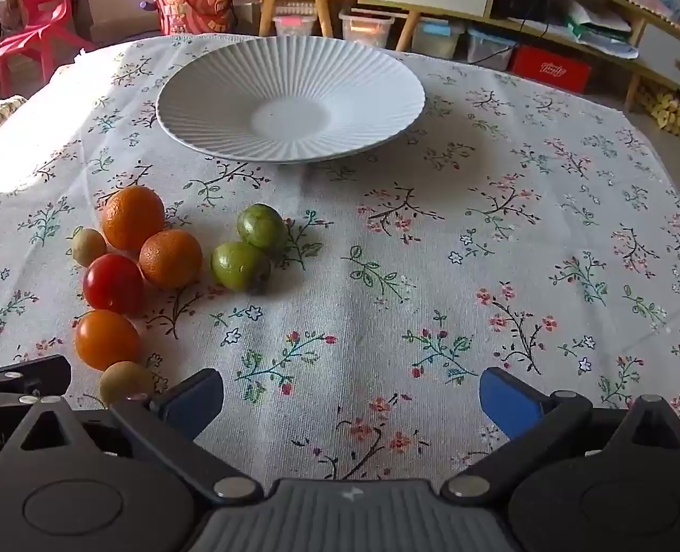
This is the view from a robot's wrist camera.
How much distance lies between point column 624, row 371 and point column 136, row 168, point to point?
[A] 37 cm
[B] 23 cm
A
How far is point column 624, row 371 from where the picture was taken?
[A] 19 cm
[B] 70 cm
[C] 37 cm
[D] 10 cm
A
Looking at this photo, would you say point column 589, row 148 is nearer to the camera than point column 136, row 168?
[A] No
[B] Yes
A
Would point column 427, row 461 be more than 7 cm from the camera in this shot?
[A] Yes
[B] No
A
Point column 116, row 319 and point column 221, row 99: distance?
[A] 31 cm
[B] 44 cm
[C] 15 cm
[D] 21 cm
D
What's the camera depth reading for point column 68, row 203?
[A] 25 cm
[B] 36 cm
A
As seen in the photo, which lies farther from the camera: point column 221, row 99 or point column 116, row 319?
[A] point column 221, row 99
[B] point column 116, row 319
A
